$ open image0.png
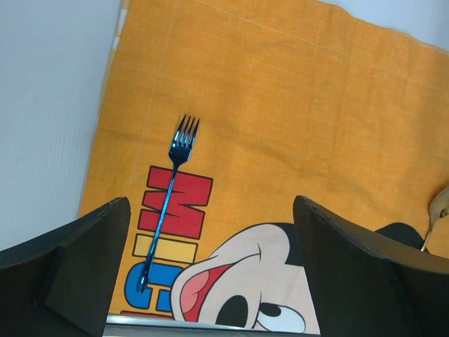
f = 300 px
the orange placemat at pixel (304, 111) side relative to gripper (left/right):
Right.
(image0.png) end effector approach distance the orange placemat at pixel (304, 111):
20 cm.
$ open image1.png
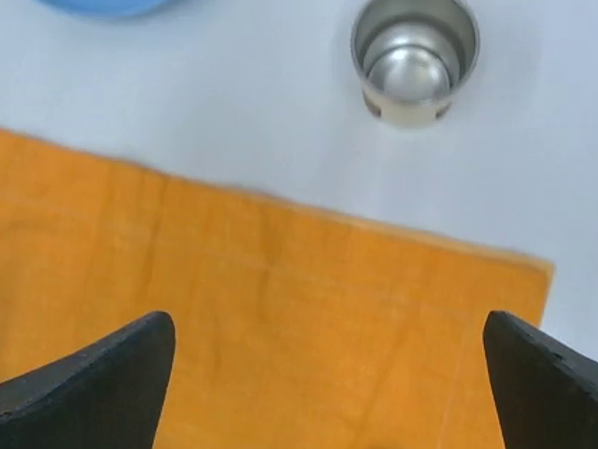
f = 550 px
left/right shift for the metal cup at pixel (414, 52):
Right by 6 cm.
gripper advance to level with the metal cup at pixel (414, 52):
29 cm.
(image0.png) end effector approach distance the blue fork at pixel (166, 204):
11 cm.
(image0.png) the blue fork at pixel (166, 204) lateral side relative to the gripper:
Left.
